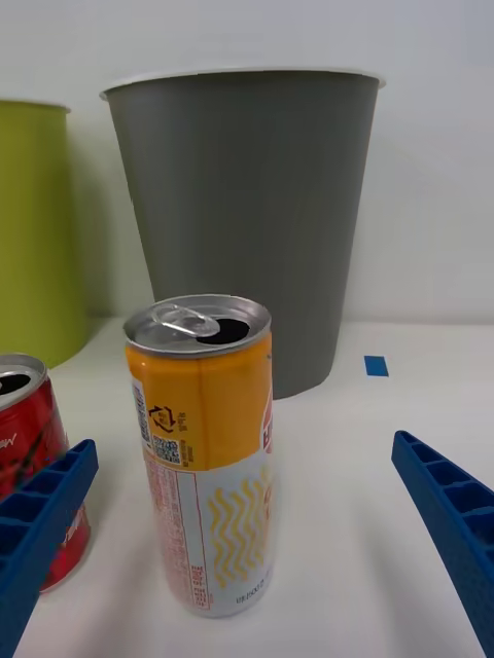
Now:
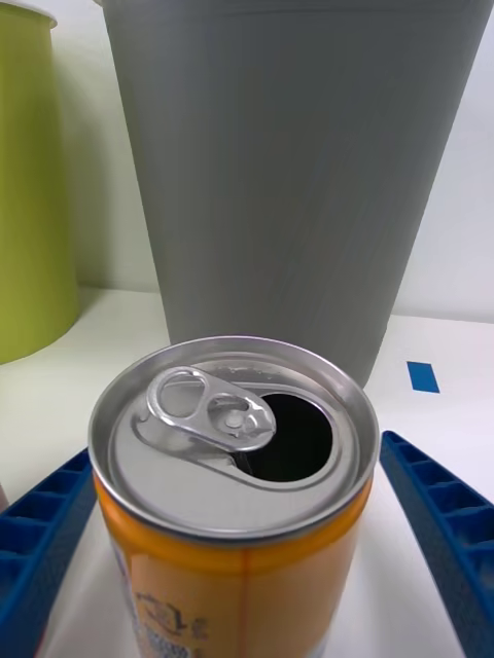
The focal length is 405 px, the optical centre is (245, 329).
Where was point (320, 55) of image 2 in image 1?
[257, 128]
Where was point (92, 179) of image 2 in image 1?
[97, 226]
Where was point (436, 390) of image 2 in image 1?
[386, 374]
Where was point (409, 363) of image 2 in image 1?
[365, 357]
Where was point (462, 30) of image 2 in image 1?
[352, 108]
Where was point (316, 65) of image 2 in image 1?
[256, 134]
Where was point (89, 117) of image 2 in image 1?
[95, 177]
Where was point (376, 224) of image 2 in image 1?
[313, 238]
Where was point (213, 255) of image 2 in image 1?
[196, 268]
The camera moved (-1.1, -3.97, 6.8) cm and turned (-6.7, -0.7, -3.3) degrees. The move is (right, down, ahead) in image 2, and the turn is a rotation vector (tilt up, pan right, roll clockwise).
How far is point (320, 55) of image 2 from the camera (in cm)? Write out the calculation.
Same point in image 1: (257, 128)
Lens distortion: too large to triangulate
Depth: about 15.2 cm
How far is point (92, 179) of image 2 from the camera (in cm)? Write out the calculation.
Same point in image 1: (97, 226)
Lens distortion: small
Without the rotation = (97, 226) rotated by (6.7, 0.7, 3.3) degrees = (105, 166)
Disparity in x = 105 - 92 = 13 px
Pixels from centre = 105 - 245 = -140 px
Depth = (focal length * move right - pixels from centre * move ahead) / disparity = (405 * (-1.1) - (-140) * 6.8) / 13 = (-445.5 - (-952)) / 13 = 506.5 / 13 = 39.0 cm
